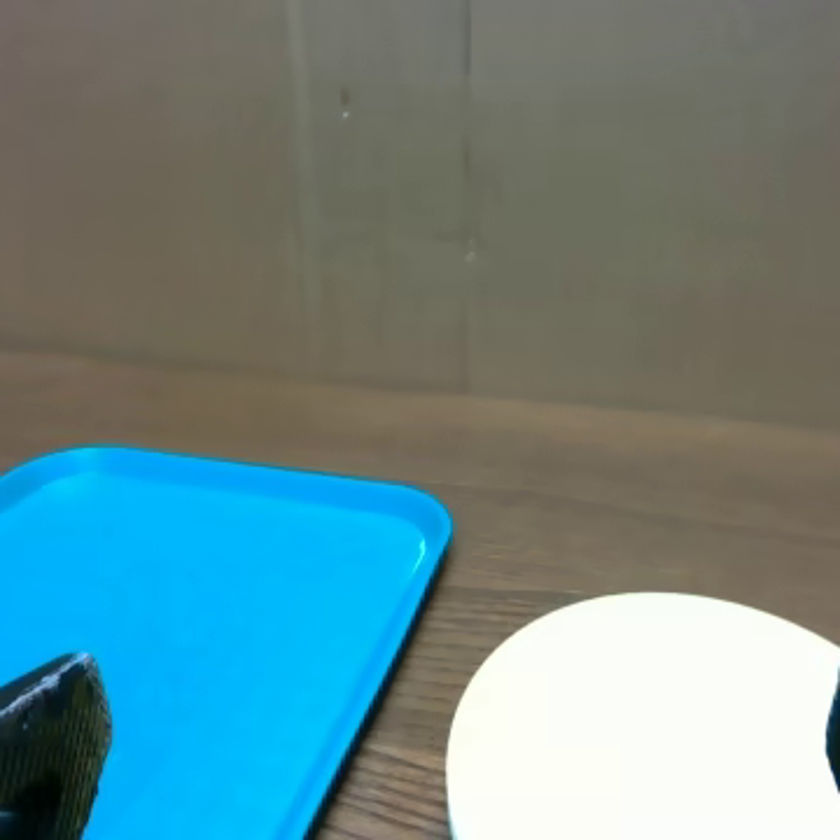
Q1. In which lateral direction, left or right, does the tray located at (78, 617) sit relative to the gripper? Answer in JSON.
A1. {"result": "left"}

Q2. How far off is the tray located at (78, 617) from whoever took this picture in m? Answer in JSON.
A2. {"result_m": 0.386}

Q3. Compute the displacement from the fingertips to the plate located at (647, 710) in the end-effector frame. Answer in m. Answer in JSON. Use signs: + is right and down and forward.
A3. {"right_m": 0.077, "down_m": 0.178, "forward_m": 0.172}

